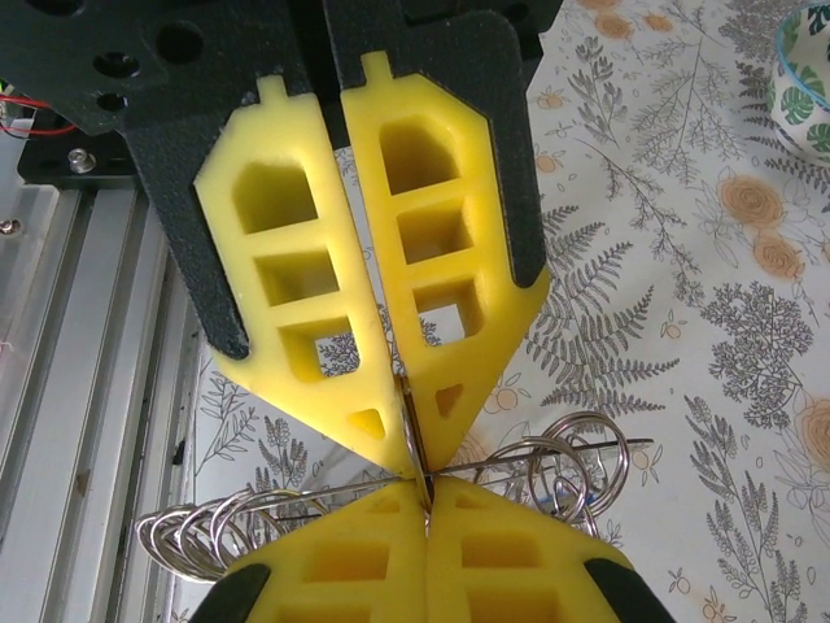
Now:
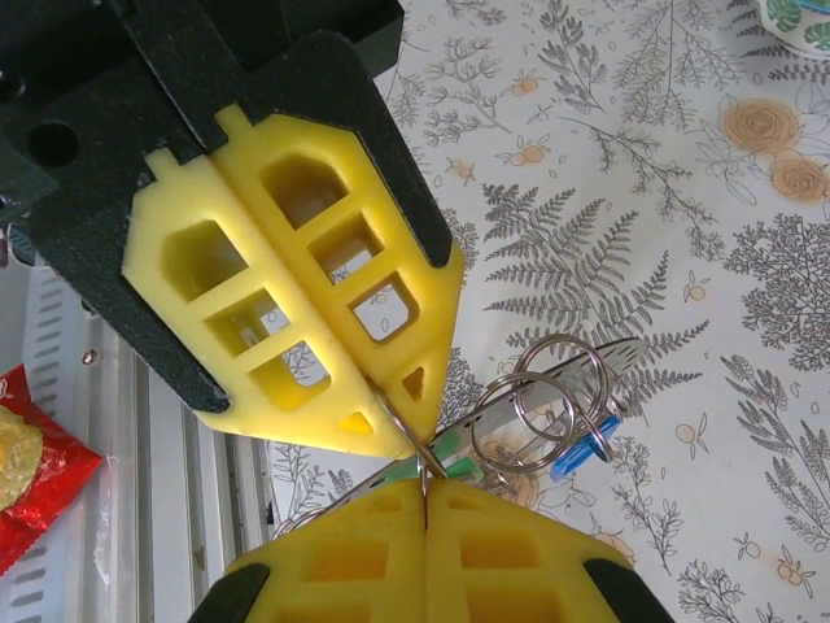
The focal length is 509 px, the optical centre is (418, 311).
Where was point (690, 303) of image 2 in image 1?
[665, 339]
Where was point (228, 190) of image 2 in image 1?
moved
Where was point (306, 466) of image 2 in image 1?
[241, 406]
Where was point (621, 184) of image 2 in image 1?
[622, 215]
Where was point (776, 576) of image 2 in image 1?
[700, 615]
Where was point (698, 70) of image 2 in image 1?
[706, 138]
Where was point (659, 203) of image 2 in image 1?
[653, 241]
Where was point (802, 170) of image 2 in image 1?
[779, 250]
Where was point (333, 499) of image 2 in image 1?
[264, 449]
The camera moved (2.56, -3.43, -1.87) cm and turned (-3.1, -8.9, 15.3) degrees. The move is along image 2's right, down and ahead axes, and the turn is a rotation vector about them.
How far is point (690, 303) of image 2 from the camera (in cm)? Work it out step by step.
In image 1: (665, 339)
Lens distortion: small
With the camera's turn undone = (665, 339) rotated by (3.1, 8.9, -15.3) degrees = (766, 229)
Parallax in x = 766 − 690 = 76 px
Pixels from centre = 766 − 418 = 348 px
Depth = (focal length × move right − pixels from centre × move ahead) ÷ parallax = (509 × 2.56 − 348 × (-1.87)) ÷ 76 = (1303.04 − (-650.76)) ÷ 76 = 1953.8 ÷ 76 = 25.7 cm
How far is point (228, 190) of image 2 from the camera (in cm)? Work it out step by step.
In image 1: it moved, so can't triangulate
Depth ≈ 7.1 cm
